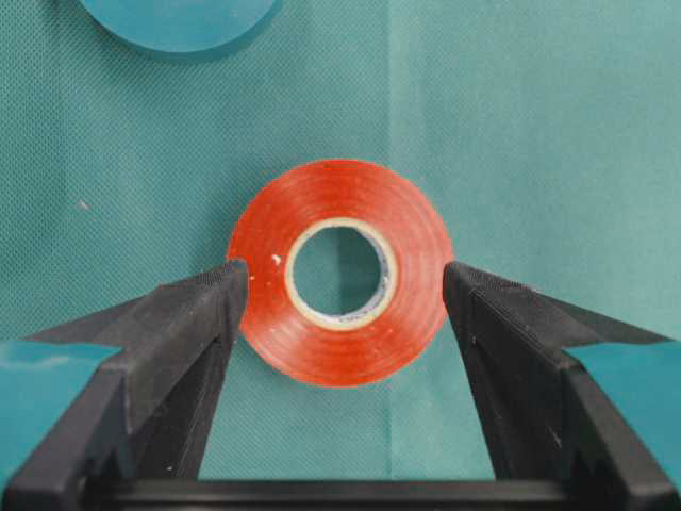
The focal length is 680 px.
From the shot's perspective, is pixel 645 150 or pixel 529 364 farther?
pixel 645 150

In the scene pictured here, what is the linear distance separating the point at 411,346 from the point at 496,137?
0.082 meters

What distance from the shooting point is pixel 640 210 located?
9.76 inches

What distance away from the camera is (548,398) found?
0.319 feet

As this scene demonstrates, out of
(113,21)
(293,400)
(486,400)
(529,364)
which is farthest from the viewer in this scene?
(293,400)

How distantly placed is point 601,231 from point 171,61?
0.164 metres

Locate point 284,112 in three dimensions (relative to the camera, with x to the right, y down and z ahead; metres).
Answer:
(-0.015, -0.048, 0.235)

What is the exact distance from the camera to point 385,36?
23.7 cm

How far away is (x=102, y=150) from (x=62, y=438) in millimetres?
159

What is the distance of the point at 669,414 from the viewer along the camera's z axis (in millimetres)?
88

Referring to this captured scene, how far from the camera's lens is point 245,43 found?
8.96 inches

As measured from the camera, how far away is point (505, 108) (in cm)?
24.3

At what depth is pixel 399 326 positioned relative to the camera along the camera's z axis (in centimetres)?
22.3

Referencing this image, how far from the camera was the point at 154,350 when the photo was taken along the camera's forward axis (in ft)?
0.349

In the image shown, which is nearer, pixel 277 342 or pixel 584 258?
pixel 277 342

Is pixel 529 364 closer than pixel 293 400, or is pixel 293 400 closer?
pixel 529 364

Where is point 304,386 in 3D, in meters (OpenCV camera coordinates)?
(-0.009, 0.048, 0.239)

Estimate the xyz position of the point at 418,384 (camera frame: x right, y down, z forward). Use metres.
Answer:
(0.032, 0.048, 0.242)

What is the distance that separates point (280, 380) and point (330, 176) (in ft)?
0.243

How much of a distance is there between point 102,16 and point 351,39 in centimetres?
8.3

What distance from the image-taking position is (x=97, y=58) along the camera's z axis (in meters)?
0.228

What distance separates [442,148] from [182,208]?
94mm

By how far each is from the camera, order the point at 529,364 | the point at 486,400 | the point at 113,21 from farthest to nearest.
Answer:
1. the point at 113,21
2. the point at 486,400
3. the point at 529,364
